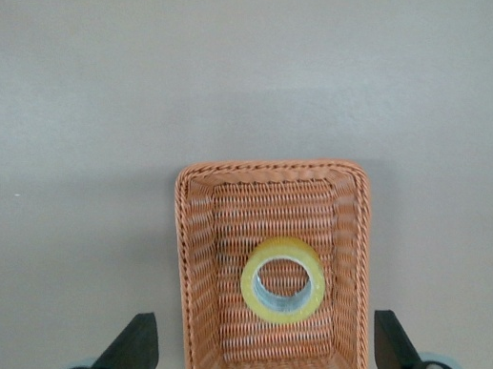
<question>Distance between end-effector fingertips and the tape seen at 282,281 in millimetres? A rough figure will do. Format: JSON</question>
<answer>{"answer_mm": 384}</answer>
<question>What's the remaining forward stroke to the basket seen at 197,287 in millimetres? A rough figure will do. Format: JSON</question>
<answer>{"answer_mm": 324}</answer>
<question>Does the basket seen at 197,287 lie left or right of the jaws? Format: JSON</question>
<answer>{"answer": "left"}</answer>
